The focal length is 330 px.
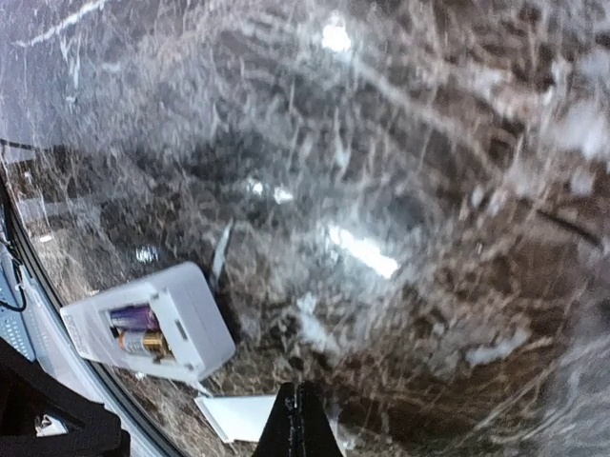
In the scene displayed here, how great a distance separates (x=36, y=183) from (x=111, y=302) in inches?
6.82

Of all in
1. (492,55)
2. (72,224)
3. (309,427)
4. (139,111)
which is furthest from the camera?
(72,224)

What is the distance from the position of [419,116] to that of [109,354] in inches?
6.19

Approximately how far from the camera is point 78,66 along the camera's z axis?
124mm

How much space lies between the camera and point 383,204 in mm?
67

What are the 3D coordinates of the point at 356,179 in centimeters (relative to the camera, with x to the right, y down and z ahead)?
(1.3, -1.1, 6.9)

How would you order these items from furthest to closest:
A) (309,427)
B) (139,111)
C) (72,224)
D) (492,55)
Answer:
1. (72,224)
2. (139,111)
3. (309,427)
4. (492,55)

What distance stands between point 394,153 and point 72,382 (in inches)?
17.84

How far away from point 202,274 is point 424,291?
2.63 inches

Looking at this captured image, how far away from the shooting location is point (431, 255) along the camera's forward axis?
6.4cm

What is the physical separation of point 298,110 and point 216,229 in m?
0.044

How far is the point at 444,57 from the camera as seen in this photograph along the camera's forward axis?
52mm

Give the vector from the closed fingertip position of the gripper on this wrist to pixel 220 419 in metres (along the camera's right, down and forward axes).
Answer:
(-0.035, 0.035, 0.036)

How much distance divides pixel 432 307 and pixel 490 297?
0.013 meters

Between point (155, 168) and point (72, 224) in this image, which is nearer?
point (155, 168)

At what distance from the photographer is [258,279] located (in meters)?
0.092

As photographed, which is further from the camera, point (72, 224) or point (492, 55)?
point (72, 224)

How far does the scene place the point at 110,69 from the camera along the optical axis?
10.9 cm

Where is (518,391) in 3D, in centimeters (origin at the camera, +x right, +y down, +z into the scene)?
(5.3, 3.9, 5.9)

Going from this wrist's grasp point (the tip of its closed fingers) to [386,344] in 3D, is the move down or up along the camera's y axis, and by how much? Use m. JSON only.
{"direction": "up", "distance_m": 0.023}

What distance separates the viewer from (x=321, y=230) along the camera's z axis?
3.03 inches

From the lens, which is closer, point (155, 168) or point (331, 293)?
point (331, 293)

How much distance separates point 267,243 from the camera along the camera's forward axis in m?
0.087

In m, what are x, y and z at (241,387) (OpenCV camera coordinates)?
(-0.021, 0.060, 0.113)

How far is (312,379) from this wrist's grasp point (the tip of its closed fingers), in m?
0.008

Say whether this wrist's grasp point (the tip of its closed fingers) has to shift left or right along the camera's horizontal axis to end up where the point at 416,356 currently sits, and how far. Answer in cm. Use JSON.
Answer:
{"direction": "right", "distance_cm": 2.9}

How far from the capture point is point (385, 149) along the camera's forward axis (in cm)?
6.4
